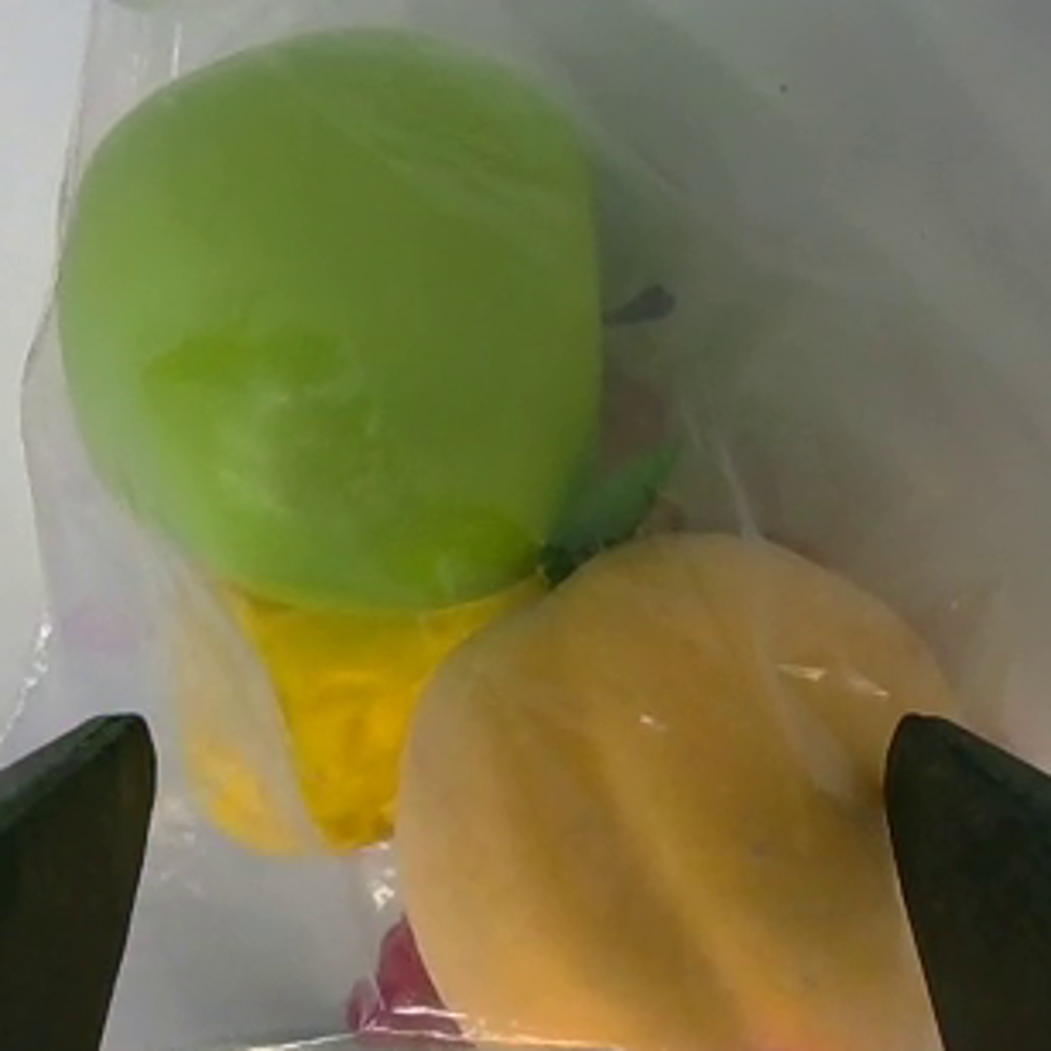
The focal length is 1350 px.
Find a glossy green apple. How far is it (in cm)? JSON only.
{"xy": [330, 279], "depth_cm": 15.8}
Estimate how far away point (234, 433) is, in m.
0.157
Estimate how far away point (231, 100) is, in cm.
16.5
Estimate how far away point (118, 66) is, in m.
0.265
